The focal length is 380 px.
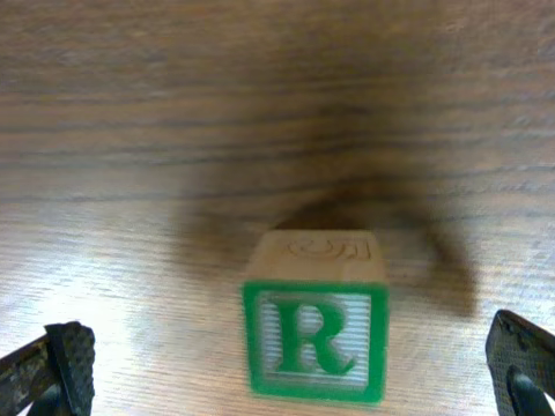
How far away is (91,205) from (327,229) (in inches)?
2.86

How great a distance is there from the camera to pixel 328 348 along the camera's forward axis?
0.079 metres

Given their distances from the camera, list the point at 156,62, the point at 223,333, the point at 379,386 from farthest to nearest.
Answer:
the point at 223,333
the point at 156,62
the point at 379,386

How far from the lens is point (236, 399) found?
0.419 ft

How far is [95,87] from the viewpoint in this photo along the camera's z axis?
0.106m

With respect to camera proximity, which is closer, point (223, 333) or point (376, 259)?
point (376, 259)

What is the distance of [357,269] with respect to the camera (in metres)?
0.081

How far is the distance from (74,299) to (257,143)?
3.28 inches

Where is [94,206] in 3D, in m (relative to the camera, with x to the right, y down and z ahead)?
(-0.057, -0.001, 0.116)

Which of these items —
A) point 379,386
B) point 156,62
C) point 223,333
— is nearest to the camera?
point 379,386

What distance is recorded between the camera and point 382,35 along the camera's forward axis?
3.58 inches

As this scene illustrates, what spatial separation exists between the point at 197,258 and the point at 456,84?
0.086 meters

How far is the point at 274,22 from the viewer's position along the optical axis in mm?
94

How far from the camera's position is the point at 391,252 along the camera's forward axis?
0.105 meters

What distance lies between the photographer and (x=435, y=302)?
4.22 inches

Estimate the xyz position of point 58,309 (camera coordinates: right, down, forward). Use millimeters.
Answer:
(-76, 35, 129)

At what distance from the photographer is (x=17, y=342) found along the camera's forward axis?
0.136 metres

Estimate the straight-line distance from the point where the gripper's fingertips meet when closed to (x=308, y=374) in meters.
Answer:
0.015

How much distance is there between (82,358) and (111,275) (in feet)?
0.128

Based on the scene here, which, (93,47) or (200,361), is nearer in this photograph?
(93,47)

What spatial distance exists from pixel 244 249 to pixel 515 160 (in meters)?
0.076

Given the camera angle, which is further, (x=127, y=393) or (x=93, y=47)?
(x=127, y=393)

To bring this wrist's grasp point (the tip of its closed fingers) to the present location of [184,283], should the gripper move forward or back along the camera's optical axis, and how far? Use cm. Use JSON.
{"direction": "forward", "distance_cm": 2.3}

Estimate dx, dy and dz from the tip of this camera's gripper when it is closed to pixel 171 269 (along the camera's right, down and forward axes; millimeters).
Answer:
(-33, -15, 23)

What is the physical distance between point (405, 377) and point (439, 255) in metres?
0.041

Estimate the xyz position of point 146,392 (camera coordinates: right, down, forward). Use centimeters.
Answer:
(-4.7, 6.6, 13.3)

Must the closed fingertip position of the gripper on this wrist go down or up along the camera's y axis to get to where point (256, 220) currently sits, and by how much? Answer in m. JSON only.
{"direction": "up", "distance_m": 0.030}
